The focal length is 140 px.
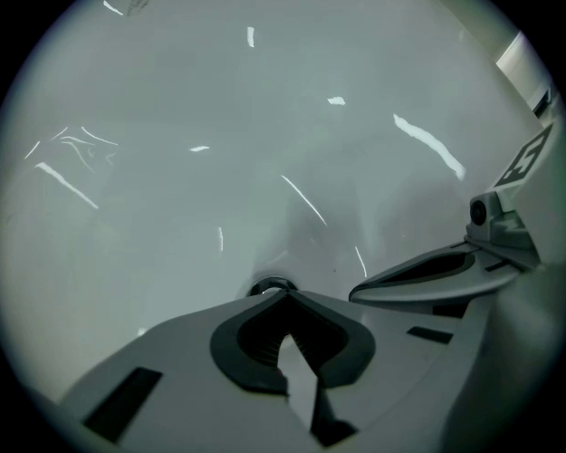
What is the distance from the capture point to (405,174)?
0.147 meters

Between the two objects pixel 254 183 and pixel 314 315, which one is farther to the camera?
pixel 254 183

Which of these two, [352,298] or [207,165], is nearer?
[352,298]

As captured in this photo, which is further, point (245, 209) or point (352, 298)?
point (245, 209)

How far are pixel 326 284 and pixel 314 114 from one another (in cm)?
21.0

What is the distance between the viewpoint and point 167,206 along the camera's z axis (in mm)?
137

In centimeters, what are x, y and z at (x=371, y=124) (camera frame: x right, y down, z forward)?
(11.2, -12.9, 13.0)

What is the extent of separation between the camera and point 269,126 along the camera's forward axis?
0.142 meters

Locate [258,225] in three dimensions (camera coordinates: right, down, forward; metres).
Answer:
(-0.028, -0.002, 0.152)

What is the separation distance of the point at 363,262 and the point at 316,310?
0.130 m

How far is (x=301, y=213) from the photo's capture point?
0.528 ft

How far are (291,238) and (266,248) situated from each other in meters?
0.030

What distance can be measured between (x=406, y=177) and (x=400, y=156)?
0.100 feet

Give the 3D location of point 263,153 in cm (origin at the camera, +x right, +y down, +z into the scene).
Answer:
(-2.4, -8.9, 15.3)

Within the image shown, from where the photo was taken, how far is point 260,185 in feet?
0.508

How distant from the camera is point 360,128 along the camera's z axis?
135 millimetres

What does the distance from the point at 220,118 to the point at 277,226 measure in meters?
0.148

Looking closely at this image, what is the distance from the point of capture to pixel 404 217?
0.515ft

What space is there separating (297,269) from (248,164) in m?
0.137

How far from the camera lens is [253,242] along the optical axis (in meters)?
0.150

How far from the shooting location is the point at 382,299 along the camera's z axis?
6.5 cm
